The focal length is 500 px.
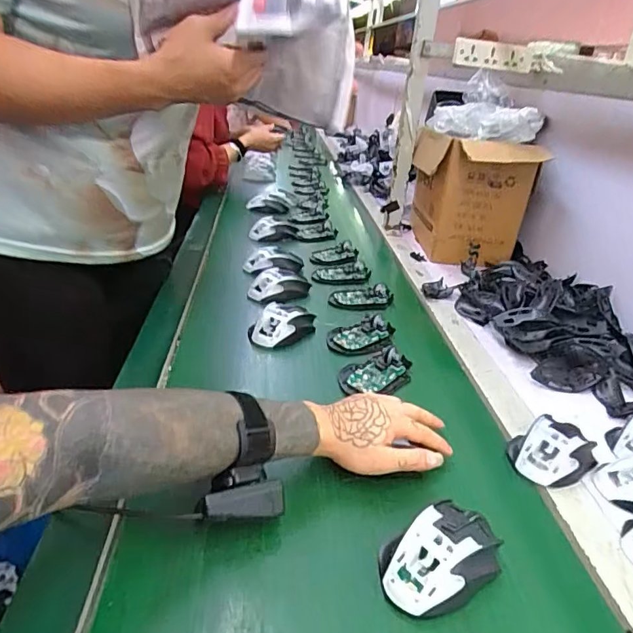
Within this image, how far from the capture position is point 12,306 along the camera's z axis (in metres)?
0.664

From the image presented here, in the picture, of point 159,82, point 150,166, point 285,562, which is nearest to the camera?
point 285,562

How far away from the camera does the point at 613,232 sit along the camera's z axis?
87.0cm

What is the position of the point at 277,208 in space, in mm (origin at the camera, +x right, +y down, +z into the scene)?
(-100, -280, 1297)

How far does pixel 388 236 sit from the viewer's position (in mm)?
1253

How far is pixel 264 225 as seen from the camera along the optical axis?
44.34 inches

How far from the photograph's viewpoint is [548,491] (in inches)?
20.15

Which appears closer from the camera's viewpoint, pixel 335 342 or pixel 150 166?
pixel 150 166

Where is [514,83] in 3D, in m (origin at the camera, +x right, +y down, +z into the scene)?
(0.450, -0.528, 1.121)

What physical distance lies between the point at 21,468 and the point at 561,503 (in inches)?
18.72

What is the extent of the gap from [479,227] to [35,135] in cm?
83.2

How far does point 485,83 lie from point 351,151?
1.000 metres

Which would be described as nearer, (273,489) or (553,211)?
(273,489)

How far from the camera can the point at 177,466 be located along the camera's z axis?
0.372 meters

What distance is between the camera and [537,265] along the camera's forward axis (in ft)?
3.306

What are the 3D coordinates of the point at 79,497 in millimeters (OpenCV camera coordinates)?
(-157, 120, 341)

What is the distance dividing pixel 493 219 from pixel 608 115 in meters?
0.280

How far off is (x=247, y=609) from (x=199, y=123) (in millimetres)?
1152

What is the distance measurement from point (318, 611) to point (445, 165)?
2.915 feet

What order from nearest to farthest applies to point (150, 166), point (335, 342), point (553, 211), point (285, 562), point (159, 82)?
1. point (285, 562)
2. point (159, 82)
3. point (150, 166)
4. point (335, 342)
5. point (553, 211)

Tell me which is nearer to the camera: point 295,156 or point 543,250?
point 543,250

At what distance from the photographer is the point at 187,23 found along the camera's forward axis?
0.500 metres

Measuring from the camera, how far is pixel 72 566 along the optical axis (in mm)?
406
